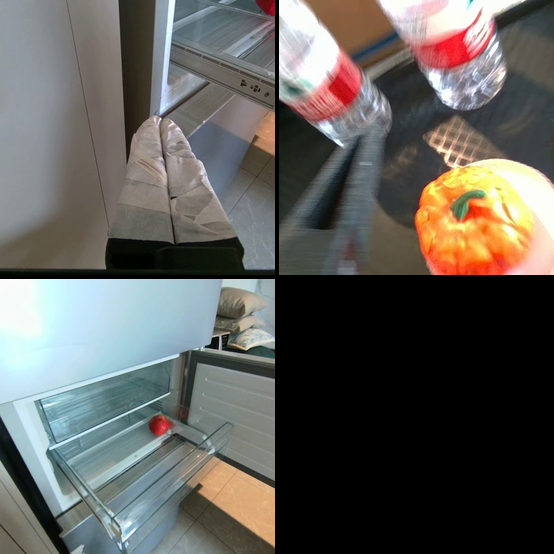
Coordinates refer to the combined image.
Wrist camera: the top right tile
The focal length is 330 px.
Can you measure the orange fruit at (474,231) to pixel (500,40)? 20.2 centimetres.
Not the pixel distance, the real one: how far is pixel (464,20) from pixel (452,183)? 10.5 centimetres.
what is the distance from camera to pixel (500,40) minus the distance to pixel (447,27) 10.7 centimetres.
Camera-to-orange fruit at (474,231) range? 19.0 centimetres.
